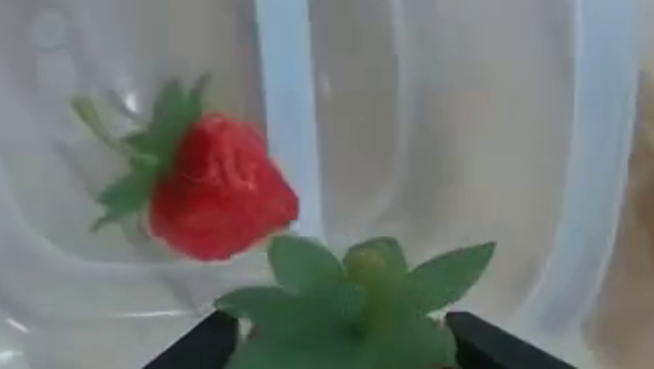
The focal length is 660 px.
Please report the distance between the lens and the green leaf cap at (349, 314). Answer in centimeters.
9.4
I'd like to know which is nearer the camera: the spot at (453, 194) or the spot at (320, 298).
spot at (320, 298)
Please report the distance between the lens and the spot at (117, 323). Answer in centimeters.
17.3
The spot at (453, 184) is how far from the camera in centimeters?
17.9
What's the 3D distance the spot at (320, 298) to the green leaf cap at (349, 314) in centimeters?
0.5
Depth to the spot at (595, 325), please. Answer in centimeters.
19.6
